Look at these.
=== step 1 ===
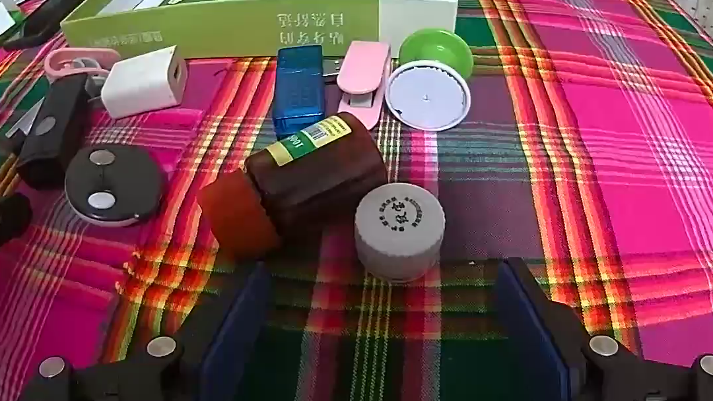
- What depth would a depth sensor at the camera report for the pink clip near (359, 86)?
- 6.1 in
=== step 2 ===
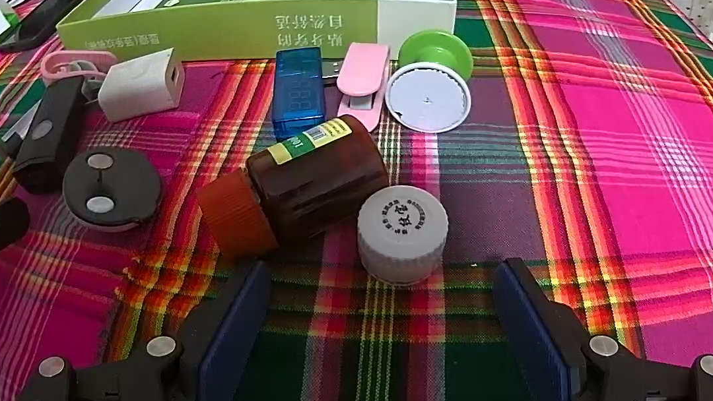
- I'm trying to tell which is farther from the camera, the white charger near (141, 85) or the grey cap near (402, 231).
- The white charger
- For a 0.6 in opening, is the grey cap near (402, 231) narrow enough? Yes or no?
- No
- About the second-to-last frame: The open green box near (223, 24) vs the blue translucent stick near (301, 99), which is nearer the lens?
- The blue translucent stick
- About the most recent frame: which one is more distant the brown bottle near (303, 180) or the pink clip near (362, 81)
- The pink clip
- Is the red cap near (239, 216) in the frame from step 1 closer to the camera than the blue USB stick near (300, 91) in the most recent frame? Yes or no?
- Yes
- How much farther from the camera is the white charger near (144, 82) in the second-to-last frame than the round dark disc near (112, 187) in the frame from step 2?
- 1.6 in
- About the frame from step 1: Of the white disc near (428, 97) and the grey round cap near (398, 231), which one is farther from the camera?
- The white disc
